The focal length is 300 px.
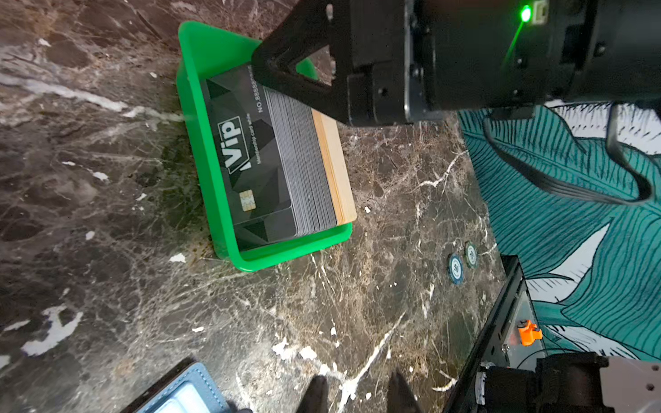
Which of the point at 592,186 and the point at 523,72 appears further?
the point at 592,186

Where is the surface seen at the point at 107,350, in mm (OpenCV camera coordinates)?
(-106, 65, 153)

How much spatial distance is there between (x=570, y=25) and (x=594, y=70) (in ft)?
0.06

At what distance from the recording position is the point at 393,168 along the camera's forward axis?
34.9cm

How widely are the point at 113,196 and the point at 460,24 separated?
181 millimetres

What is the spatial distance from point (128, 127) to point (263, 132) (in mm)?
72

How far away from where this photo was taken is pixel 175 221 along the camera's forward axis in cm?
18.5

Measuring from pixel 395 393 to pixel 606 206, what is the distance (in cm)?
60.0

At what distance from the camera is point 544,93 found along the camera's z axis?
4.48 inches

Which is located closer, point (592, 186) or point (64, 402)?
point (64, 402)

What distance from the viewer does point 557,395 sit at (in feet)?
0.93

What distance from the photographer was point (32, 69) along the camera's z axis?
0.518 ft

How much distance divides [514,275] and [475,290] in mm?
193

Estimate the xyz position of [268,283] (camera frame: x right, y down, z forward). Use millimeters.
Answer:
(-43, 50, 215)

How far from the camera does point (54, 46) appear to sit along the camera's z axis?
16.6cm

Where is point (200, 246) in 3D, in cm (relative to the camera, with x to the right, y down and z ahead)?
(-7.8, 2.3, 19.1)

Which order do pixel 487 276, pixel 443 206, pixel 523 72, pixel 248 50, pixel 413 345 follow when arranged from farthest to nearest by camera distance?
pixel 487 276, pixel 443 206, pixel 413 345, pixel 248 50, pixel 523 72

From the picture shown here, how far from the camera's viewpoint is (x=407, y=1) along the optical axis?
0.328 ft

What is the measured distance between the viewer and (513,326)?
494 millimetres

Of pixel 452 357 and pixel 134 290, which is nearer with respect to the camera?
pixel 134 290

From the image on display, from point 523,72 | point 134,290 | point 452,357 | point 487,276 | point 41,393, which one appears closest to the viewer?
point 523,72

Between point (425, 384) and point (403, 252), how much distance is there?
133 mm

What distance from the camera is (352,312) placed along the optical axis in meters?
0.26
